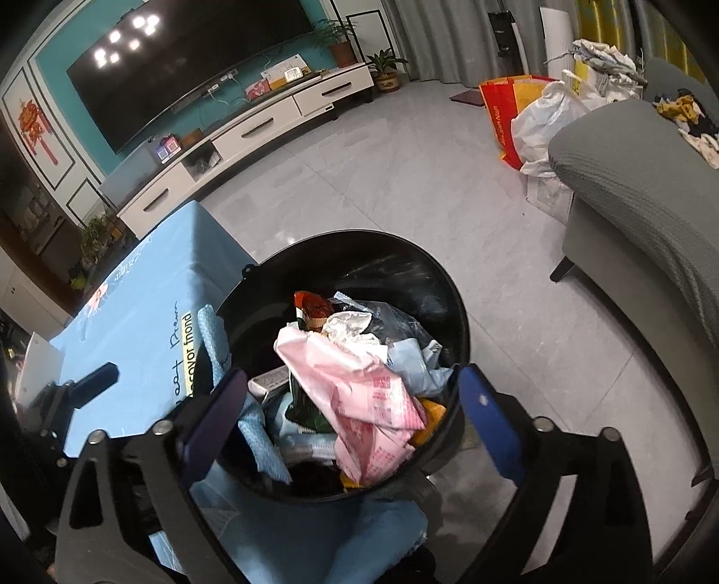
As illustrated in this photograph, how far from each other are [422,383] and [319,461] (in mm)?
117

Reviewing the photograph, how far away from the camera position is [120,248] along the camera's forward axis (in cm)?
127.9

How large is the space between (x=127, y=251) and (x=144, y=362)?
1680 mm

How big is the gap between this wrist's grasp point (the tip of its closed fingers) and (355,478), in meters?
0.100

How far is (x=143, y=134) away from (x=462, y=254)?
2124mm

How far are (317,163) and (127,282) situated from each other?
3.779 ft

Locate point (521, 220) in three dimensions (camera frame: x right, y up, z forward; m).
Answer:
(0.499, 0.216, 0.711)

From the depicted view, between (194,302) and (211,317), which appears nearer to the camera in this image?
(211,317)

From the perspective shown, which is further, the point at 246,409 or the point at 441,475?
the point at 441,475

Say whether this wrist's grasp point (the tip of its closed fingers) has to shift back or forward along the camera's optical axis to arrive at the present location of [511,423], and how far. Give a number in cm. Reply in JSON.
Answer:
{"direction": "back", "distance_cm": 6.1}

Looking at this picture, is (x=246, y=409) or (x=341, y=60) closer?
(x=246, y=409)

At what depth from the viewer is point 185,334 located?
25.0cm

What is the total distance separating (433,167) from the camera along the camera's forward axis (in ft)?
3.257

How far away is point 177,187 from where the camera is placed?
1447 mm

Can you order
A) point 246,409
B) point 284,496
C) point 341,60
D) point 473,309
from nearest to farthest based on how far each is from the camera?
point 284,496 < point 246,409 < point 473,309 < point 341,60

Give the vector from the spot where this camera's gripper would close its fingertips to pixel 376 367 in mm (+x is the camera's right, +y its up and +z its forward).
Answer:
(11, -9, 32)

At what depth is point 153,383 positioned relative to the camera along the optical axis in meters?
0.227

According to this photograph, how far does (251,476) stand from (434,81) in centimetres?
262.8

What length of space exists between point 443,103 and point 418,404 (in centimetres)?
186.9

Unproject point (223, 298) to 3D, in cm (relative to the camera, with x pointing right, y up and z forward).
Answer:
(-17.9, -0.9, 34.6)

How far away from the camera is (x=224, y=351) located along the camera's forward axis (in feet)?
0.681

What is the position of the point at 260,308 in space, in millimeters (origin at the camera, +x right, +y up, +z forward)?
(-96, -16, 269)

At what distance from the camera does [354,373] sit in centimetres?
16.3

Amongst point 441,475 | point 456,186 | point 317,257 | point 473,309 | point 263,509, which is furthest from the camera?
point 456,186

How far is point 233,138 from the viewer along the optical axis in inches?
57.07

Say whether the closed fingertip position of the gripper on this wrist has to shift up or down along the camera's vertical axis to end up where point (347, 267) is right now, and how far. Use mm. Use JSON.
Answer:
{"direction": "up", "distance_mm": 61}

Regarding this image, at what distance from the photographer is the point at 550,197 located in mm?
629
